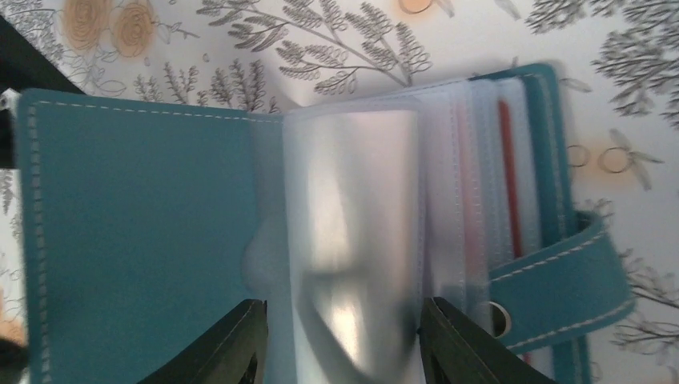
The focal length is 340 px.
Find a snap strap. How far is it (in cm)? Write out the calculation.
Pixel: (560, 272)
Opposite edges: (497, 306), (619, 259)
Apparent span = sqrt((619 - 497)^2 + (306 - 259)^2) = 131 px
True span ≈ 3.1 cm
Depth = focal length * true span / apparent span = 340 * 3.1 / 131 = 8.0 cm
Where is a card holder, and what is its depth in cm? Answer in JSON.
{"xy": [152, 240], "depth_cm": 10.0}
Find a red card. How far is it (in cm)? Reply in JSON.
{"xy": [509, 181], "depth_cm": 9.1}
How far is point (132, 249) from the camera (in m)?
0.097
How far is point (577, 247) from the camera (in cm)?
8.0
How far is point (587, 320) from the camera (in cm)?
7.9
